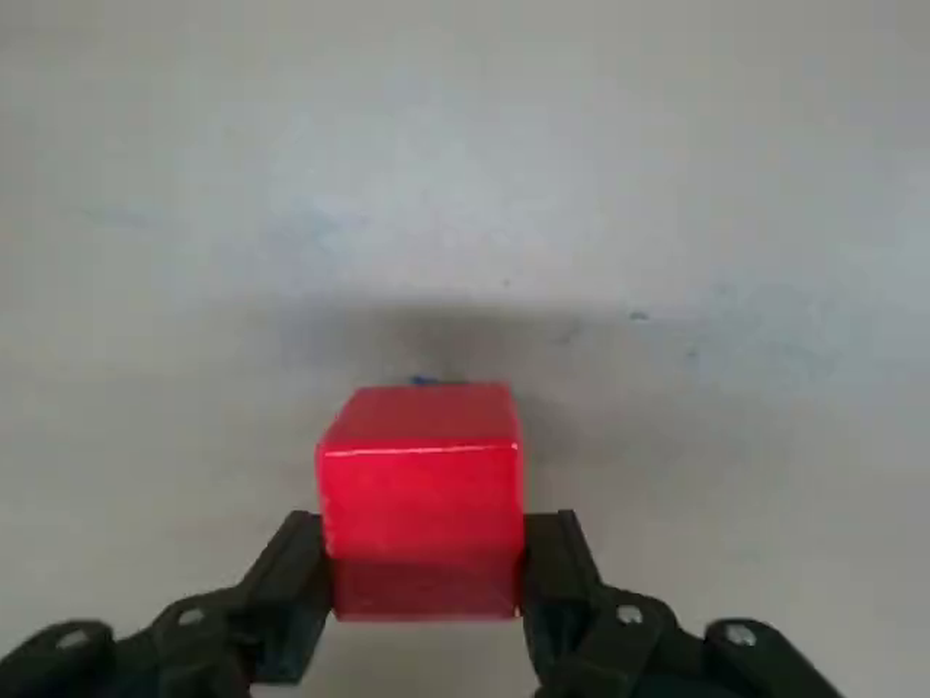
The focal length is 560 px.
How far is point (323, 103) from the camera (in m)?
0.24
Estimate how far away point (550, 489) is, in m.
0.27
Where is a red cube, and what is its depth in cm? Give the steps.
Position in the image: (417, 461)
Edges: (321, 505), (522, 499)
Span in pixels = √((522 − 321)² + (505 − 499)²) = 201 px
Actual span ≈ 4.3 cm
Depth = focal length × actual span ÷ span in pixels = 560 × 4.3 ÷ 201 = 12.0 cm
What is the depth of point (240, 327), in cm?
25.4
